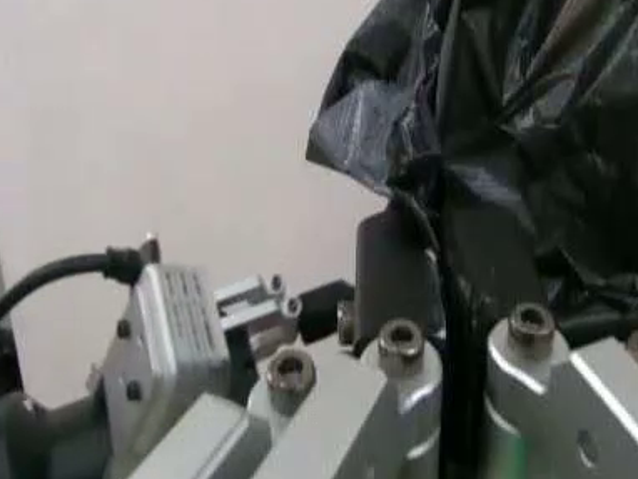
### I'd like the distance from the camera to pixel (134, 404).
20.1 centimetres

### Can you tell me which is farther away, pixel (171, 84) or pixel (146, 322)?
pixel (171, 84)

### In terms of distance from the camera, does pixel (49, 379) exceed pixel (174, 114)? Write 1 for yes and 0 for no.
1

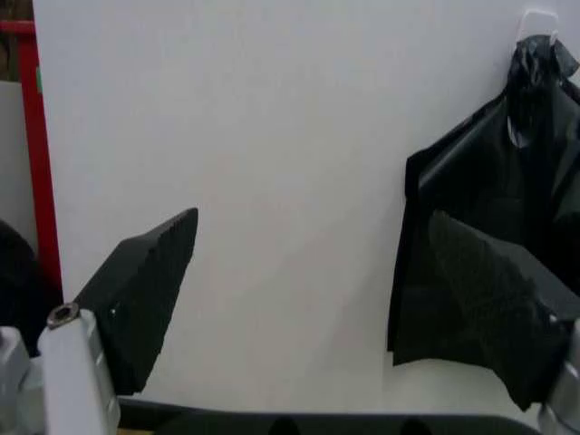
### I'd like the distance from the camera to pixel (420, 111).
46.3 centimetres

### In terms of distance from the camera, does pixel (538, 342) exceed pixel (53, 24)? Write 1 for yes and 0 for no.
0

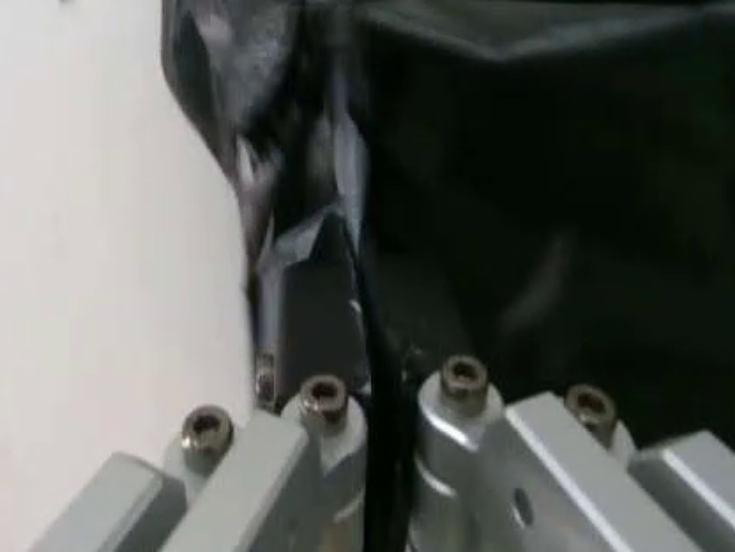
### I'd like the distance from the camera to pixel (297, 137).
13.4 centimetres

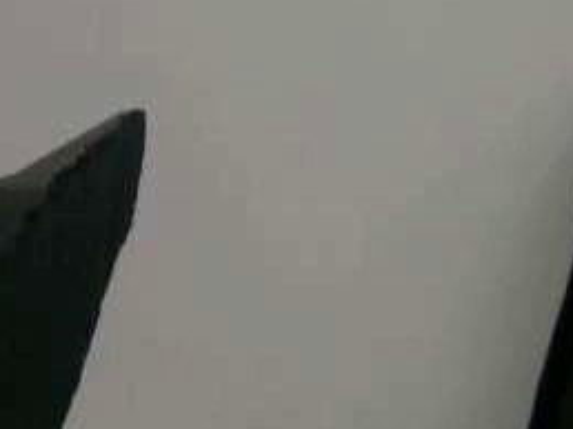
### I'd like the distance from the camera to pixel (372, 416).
54.1 centimetres

